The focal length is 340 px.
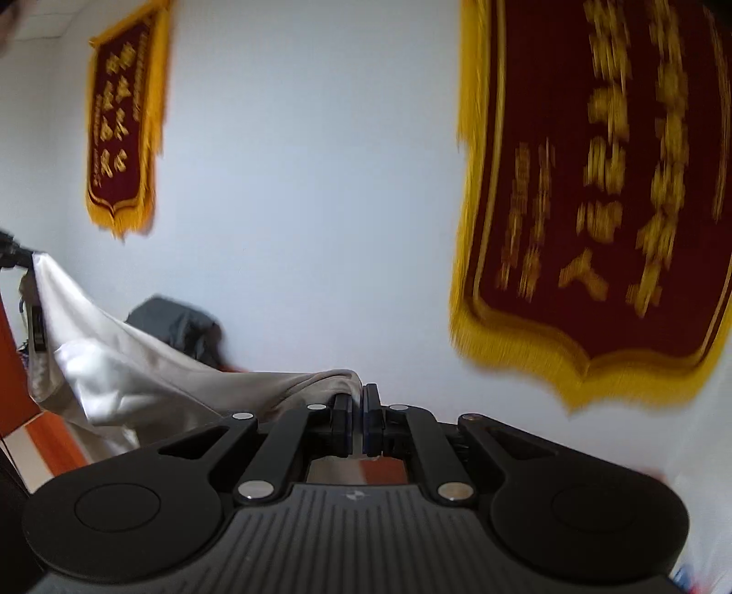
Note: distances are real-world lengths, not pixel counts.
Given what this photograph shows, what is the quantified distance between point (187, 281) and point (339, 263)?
0.580 m

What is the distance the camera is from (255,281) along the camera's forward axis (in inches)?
35.90

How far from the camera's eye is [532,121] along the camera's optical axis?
451 mm

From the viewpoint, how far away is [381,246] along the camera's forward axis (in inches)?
28.71

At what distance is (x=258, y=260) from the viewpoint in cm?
88.2

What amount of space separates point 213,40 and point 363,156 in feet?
1.975

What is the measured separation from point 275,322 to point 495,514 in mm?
928

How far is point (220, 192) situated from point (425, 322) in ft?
2.114

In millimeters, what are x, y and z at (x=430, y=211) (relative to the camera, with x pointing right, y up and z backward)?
(155, 183, -654)

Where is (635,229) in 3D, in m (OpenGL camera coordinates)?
(0.498, 0.129, -0.433)

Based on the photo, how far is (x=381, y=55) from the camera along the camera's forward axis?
0.561m

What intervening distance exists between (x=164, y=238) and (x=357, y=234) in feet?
2.348

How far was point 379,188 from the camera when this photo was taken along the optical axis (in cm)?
67.9

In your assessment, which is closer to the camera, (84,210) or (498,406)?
(498,406)

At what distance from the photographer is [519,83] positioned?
0.431 metres

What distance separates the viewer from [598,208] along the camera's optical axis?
0.456 m

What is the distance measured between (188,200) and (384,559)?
1.068m

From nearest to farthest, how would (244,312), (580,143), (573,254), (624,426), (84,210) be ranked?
(580,143)
(573,254)
(624,426)
(244,312)
(84,210)

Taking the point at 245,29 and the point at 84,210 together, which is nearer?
the point at 245,29

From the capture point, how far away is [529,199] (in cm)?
50.8

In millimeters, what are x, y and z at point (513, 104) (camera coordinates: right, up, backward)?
(268, 332, -452)

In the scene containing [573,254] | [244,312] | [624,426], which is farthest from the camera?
[244,312]

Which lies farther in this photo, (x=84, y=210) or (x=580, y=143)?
(x=84, y=210)
